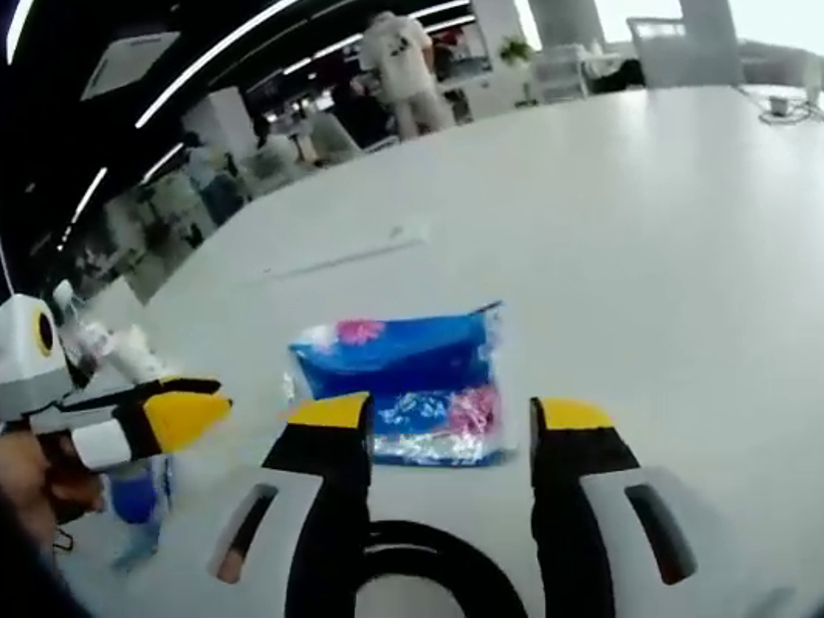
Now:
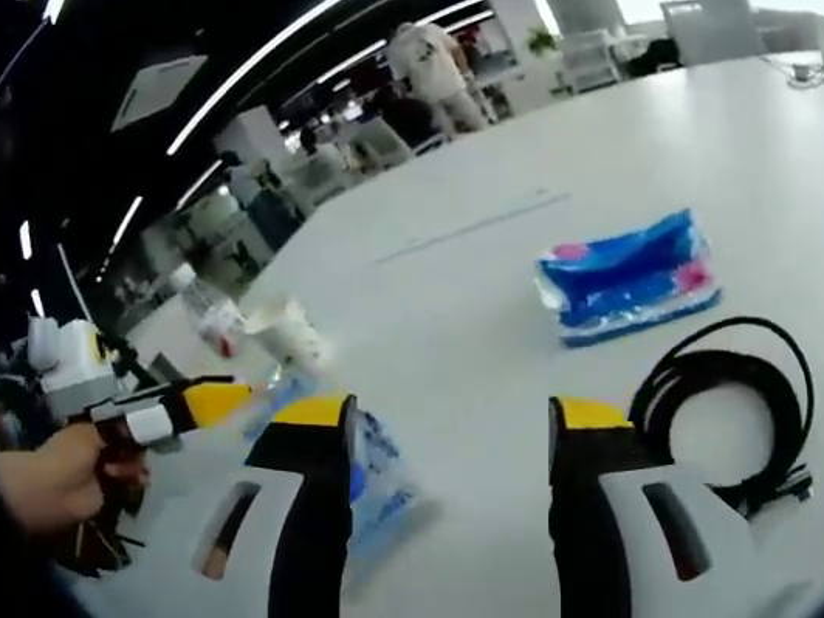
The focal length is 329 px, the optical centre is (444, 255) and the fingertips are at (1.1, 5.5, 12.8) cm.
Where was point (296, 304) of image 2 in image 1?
[138, 330]
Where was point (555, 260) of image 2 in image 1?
[316, 349]
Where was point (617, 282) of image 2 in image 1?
[387, 393]
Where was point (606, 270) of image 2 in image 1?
[369, 374]
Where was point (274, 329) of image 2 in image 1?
[118, 354]
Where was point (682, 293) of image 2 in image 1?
[457, 435]
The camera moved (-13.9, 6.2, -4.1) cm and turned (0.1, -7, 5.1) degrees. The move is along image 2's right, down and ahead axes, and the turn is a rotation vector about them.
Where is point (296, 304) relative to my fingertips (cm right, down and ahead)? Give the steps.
Match in image 1: (138, 330)
Lens distortion: too large to triangulate
Depth ≈ 31.2 cm
Right of the camera ≈ -15.3 cm
Down from the camera ≈ 5.0 cm
From the fingertips = (right, down, depth) - fingertips = (-15.3, 5.0, 31.2) - (1.1, 5.5, 12.8) = (-16.4, -0.5, 18.4) cm
If I closed now, would that point be between the fingertips? no
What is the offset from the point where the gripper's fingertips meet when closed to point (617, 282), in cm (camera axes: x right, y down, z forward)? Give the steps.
Match in image 1: (387, 393)
Lens distortion: too large to triangulate
Depth ≈ 22.7 cm
Right of the camera ≈ 13.2 cm
Down from the camera ≈ 2.1 cm
From the fingertips = (right, down, depth) - fingertips = (13.2, 2.1, 22.7) - (1.1, 5.5, 12.8) = (12.1, -3.4, 9.9) cm
If I closed now, would that point be between the fingertips? no
